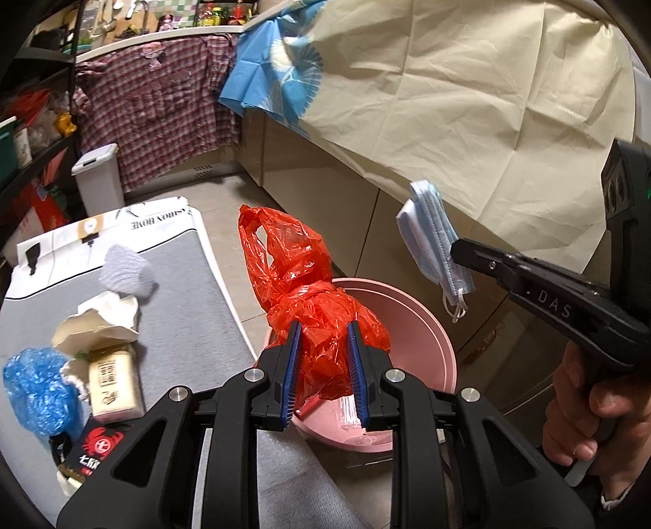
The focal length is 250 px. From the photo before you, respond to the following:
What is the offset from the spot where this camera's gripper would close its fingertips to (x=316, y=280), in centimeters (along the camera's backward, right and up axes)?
(-2.8, -0.6, 2.5)

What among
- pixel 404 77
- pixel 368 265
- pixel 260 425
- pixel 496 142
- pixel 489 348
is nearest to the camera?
pixel 260 425

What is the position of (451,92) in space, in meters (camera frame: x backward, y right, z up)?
(-0.235, 0.161, 0.221)

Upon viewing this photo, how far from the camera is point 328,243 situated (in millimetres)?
679

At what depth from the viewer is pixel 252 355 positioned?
22.0cm

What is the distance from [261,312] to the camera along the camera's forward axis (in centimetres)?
65.5

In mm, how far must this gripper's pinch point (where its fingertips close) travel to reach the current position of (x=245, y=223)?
97

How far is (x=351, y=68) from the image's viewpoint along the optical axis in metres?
0.343

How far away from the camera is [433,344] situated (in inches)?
13.10

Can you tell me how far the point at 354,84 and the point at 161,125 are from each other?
973mm

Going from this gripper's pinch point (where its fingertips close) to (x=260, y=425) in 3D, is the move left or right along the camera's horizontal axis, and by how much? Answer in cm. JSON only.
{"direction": "left", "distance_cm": 2.0}

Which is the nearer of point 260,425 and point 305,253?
point 260,425

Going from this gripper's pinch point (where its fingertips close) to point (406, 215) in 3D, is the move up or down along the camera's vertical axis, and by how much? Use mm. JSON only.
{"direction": "up", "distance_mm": 72}

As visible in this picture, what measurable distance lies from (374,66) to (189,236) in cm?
40.0

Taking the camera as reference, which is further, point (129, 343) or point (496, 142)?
point (496, 142)

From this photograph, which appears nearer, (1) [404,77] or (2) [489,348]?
(1) [404,77]

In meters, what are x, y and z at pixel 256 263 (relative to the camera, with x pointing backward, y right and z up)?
(-0.163, -0.046, 0.002)

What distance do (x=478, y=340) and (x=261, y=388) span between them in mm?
413

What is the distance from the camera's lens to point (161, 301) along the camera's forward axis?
248 millimetres

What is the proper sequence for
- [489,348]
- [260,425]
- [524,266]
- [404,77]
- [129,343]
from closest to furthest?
1. [260,425]
2. [524,266]
3. [129,343]
4. [404,77]
5. [489,348]

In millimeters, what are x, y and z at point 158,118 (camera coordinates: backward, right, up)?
(-791, -747, 659)

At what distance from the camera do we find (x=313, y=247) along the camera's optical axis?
0.160 metres

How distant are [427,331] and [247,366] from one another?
26.4 cm

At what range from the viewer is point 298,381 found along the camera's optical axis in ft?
0.368

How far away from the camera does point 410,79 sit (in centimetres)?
27.8

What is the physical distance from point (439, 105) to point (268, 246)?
0.286 m

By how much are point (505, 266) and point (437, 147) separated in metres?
0.220
